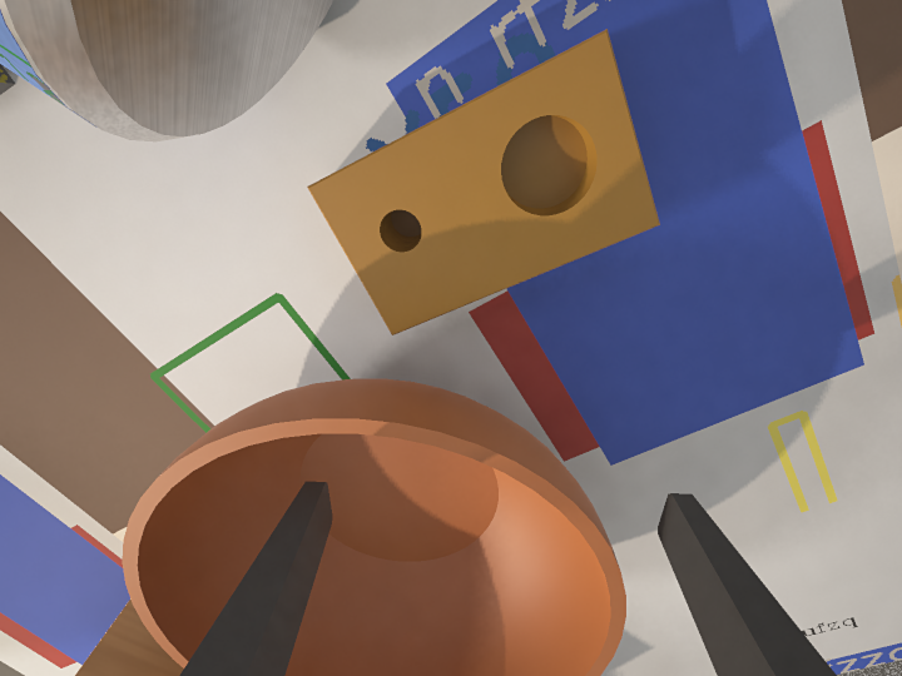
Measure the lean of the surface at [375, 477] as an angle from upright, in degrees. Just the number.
90

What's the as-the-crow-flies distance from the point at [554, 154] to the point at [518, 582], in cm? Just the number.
15.1

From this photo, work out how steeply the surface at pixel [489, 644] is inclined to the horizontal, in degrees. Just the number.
64

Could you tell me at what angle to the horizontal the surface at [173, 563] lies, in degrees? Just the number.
82

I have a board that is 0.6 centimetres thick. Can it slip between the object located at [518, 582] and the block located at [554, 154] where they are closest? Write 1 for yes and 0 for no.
1

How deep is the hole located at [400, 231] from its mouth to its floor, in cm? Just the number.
1.7

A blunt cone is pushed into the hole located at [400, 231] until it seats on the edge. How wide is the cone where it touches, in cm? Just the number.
1.1

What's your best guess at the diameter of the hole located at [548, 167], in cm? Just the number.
2.2

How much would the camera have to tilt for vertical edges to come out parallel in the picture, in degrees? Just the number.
64

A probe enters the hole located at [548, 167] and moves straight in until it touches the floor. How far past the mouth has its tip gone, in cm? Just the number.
1.0

